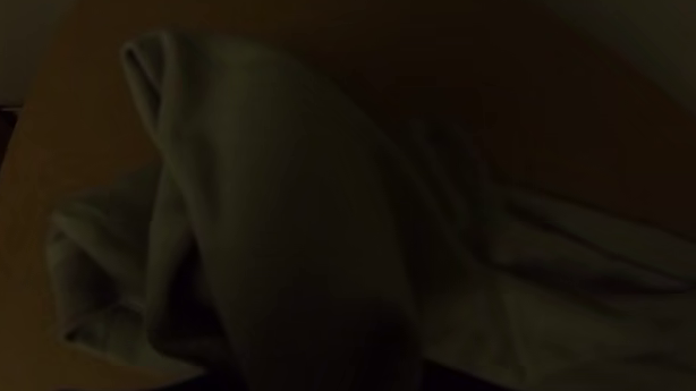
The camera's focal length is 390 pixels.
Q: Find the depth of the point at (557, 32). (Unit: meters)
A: 0.326m.
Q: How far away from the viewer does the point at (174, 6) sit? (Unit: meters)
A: 0.223m.
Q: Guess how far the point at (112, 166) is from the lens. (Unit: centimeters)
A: 18.0cm.
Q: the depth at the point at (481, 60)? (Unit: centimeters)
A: 27.3cm.
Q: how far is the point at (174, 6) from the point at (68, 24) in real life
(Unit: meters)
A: 0.078m.
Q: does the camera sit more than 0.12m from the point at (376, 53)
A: Yes.
